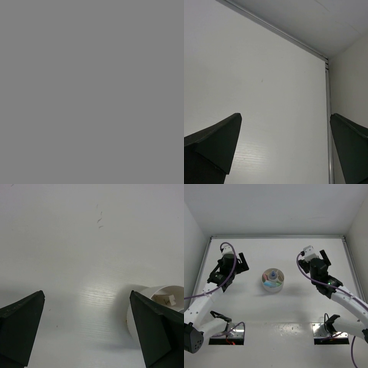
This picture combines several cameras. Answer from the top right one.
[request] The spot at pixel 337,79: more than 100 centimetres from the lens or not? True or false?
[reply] false
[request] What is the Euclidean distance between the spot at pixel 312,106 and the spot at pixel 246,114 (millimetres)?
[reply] 238 millimetres
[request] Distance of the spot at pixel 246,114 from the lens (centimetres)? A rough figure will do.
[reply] 40 centimetres
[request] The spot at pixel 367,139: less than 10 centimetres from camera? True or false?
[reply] true
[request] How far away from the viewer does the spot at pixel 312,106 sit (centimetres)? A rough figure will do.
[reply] 52 centimetres
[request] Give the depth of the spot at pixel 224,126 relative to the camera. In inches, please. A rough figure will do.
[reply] 4 inches
